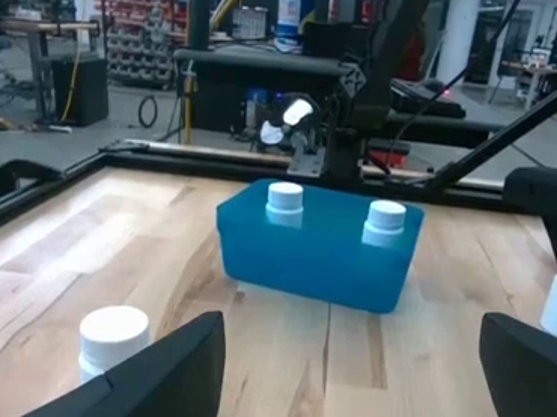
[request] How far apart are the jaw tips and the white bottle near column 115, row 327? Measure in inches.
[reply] 8.6 inches.
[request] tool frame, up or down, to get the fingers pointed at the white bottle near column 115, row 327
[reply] Down.
